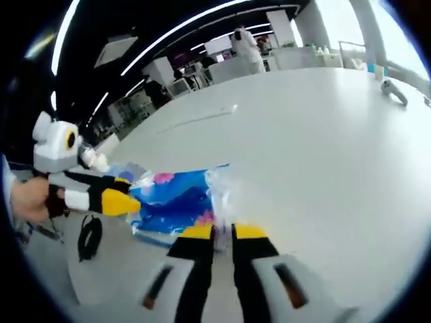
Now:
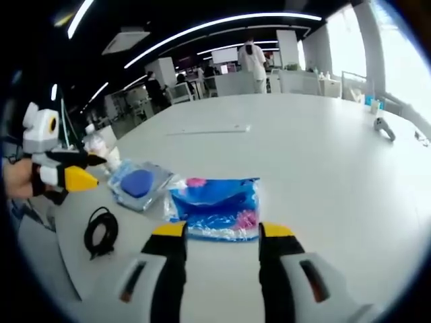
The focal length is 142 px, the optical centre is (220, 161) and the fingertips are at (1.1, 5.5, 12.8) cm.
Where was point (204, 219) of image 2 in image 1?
[165, 219]
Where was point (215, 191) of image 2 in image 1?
[178, 186]
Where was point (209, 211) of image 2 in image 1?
[168, 211]
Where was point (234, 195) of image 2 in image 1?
[187, 191]
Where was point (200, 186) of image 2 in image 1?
[166, 182]
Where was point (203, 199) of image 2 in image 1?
[161, 197]
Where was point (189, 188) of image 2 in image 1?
[155, 186]
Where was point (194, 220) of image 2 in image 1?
[155, 221]
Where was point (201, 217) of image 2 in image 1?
[162, 217]
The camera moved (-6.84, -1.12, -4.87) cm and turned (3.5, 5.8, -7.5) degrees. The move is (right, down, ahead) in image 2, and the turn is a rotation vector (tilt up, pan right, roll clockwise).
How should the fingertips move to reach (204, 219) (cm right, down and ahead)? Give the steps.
Match in image 1: (165, 219)
Lens distortion: too large to triangulate
Depth by eye ≈ 18.5 cm
Right of the camera ≈ -2.2 cm
Down from the camera ≈ 8.0 cm
From the fingertips = (right, down, depth) - fingertips = (-2.2, 8.0, 18.5) - (1.1, 5.5, 12.8) = (-3.3, 2.5, 5.7) cm
If I closed now, would that point be between the fingertips? no
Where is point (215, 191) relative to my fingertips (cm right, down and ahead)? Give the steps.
Match in image 1: (178, 186)
Lens distortion: small
Without the rotation = (178, 186) rotated by (-3.5, -5.8, 7.5) degrees = (158, 189)
Parallax in x = 158 - 215 = -57 px
Pixels from centre = 158 - 220 = -62 px
Depth = (focal length × move right - pixels from centre × move ahead) / parallax = (142 × (-6.84) - (-62) × (-4.87)) / (-57) = (-971.28 - 301.94) / (-57) = -1273.22 / (-57) = 22.3 cm
Right of the camera = (x - centre x) × depth / focal length = (215 - 220) × 22.3 / 142 = -0.8 cm
Down from the camera = (y - centre y) × depth / focal length = (191 - 161) × 22.3 / 142 = 4.7 cm
From the fingertips = (right, down, depth) - fingertips = (-0.8, 4.7, 22.3) - (1.1, 5.5, 12.8) = (-1.9, -0.8, 9.5) cm
If I closed now, would that point be between the fingertips? no
